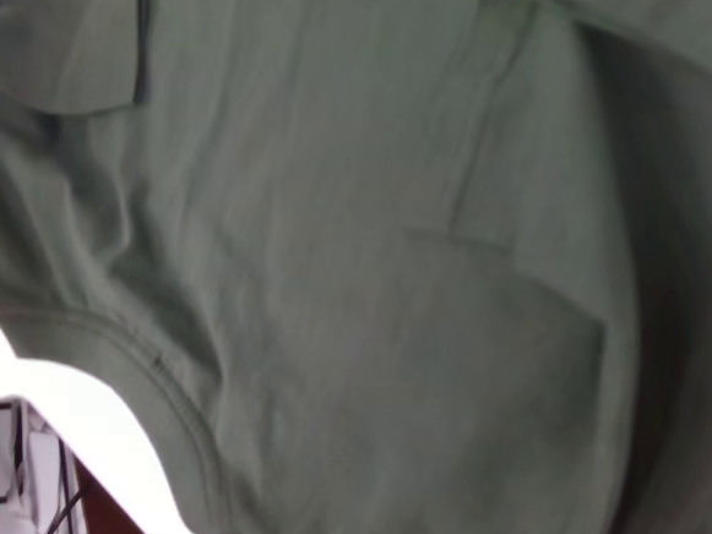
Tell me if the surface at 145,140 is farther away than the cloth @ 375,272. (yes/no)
yes
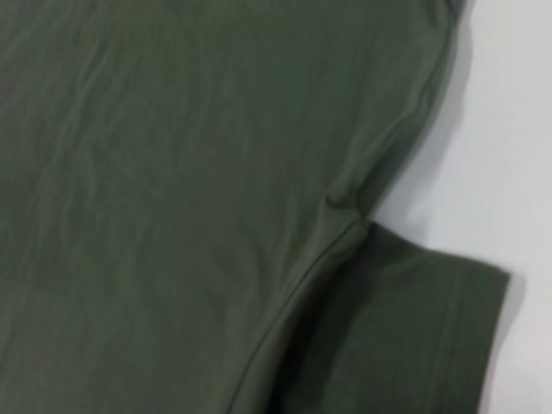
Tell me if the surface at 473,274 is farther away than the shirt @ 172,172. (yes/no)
no
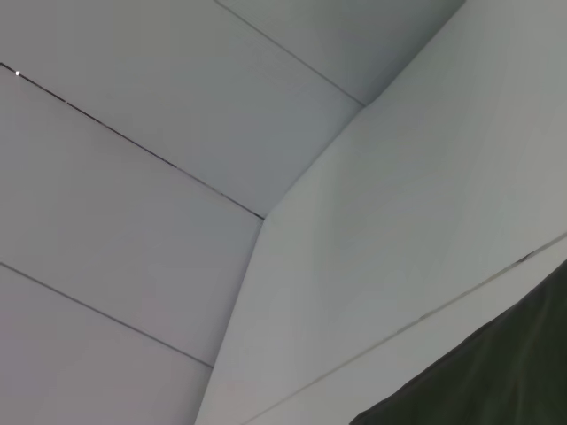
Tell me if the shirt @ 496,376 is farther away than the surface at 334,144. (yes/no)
no
